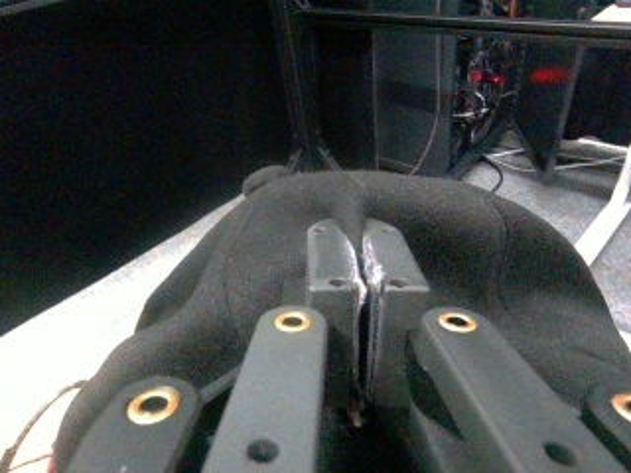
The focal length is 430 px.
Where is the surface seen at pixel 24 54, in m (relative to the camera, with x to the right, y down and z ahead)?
(-0.705, -0.443, 1.015)

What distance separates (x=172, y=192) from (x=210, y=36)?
20.62 inches

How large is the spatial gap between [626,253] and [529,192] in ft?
1.434

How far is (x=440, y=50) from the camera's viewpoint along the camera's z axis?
54.99 inches

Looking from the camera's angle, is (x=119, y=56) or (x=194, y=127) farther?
(x=194, y=127)

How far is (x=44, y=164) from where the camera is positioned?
1150 mm

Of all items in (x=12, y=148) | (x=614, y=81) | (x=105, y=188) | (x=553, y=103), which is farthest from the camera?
(x=614, y=81)

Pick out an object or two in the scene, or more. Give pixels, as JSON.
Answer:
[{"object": "soft cloth", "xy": [470, 245]}]

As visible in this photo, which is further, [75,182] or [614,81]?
[614,81]

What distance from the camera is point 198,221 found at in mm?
1629

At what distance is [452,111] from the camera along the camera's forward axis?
1.538 meters

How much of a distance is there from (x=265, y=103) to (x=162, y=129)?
41.9 centimetres

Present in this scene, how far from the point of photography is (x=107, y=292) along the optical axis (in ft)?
4.548

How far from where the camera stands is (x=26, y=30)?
99.8 cm

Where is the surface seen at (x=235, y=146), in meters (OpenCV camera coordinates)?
(-0.298, -0.334, 1.591)

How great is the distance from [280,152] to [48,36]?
2.951 ft

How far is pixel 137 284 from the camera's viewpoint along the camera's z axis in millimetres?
1397

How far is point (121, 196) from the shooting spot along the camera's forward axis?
1349mm
